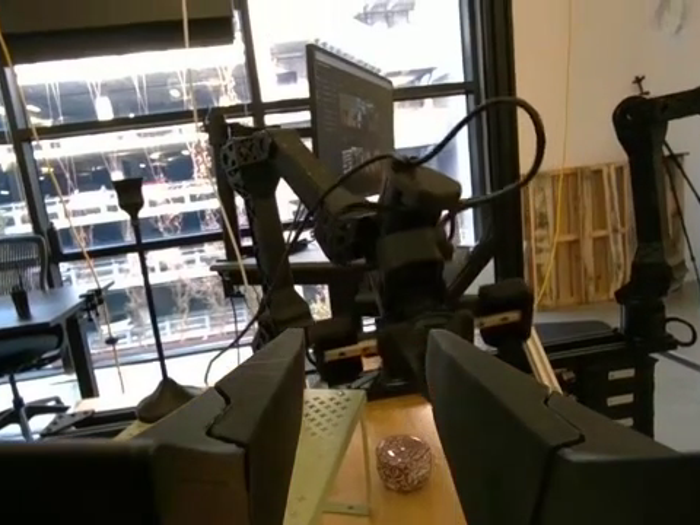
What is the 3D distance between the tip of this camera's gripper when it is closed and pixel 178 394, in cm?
42.3

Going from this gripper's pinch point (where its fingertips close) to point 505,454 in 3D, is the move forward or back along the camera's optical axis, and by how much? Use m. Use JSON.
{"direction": "back", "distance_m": 0.039}

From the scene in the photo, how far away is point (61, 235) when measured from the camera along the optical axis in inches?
121.87

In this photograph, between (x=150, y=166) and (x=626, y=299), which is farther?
(x=150, y=166)

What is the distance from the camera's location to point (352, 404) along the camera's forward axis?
0.45 metres

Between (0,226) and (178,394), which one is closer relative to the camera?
(178,394)

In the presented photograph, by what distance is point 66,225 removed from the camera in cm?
309.2

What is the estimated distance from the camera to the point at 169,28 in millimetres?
3015

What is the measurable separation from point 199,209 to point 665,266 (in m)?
2.98

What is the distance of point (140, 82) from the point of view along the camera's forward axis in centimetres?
307.6

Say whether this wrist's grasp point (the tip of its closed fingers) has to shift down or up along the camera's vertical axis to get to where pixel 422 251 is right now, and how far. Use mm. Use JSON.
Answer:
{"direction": "up", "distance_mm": 29}

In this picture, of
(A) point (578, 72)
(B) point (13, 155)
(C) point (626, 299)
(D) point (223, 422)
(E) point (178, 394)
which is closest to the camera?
(D) point (223, 422)

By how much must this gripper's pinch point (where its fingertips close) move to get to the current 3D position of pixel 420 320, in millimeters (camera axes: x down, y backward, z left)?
(28, -286, -54)

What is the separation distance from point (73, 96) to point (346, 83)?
2593 millimetres

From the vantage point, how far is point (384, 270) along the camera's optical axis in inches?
16.00

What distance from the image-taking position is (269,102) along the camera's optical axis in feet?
10.92

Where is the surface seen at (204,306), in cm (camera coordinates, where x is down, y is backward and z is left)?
(32.5, -337.5, 106.2)

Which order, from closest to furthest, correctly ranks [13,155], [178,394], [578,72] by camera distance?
[178,394] → [13,155] → [578,72]

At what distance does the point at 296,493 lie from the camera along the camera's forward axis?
0.33 m

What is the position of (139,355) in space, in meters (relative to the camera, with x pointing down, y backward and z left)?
(0.664, -3.273, 1.512)

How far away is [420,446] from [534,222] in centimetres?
324.3

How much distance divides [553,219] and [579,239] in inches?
10.46

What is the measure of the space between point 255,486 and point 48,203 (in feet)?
11.92

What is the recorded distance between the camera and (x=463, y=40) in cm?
361.8

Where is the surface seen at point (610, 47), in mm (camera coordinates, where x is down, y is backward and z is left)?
(-1482, -3358, -1786)

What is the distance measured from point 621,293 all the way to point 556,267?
2.96 meters

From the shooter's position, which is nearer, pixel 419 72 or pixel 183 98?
pixel 183 98
